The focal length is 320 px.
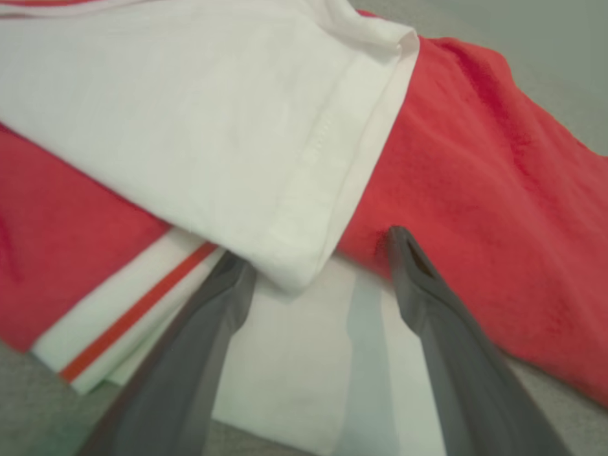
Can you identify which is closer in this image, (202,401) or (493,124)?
(202,401)

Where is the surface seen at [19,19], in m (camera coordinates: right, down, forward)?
(-0.092, -0.068, 0.098)

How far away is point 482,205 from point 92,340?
0.441ft

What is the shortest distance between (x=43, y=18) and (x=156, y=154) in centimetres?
6.2

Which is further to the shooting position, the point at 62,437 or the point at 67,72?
the point at 67,72

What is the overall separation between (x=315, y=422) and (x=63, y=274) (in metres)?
0.080

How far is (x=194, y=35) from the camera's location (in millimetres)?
113

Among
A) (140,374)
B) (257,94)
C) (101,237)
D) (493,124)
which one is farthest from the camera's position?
(493,124)

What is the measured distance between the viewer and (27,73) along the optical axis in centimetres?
9.1

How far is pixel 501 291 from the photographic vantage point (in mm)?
116

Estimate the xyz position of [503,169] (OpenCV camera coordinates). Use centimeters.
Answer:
(9.2, -2.7, 14.1)

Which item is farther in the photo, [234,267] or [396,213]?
[396,213]

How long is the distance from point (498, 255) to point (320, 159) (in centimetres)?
7.7

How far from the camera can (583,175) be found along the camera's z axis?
0.615 ft

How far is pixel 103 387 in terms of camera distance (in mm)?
81

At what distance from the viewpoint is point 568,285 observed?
120 millimetres

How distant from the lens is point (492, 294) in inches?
4.55

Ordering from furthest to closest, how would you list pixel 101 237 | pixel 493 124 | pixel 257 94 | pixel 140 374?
pixel 493 124
pixel 257 94
pixel 101 237
pixel 140 374

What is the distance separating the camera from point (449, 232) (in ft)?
0.386

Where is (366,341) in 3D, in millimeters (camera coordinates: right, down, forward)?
(21, 39, 108)

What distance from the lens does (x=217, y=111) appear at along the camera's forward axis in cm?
10.5

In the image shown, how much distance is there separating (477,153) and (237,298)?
11.7cm

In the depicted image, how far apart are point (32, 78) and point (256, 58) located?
7.0 centimetres
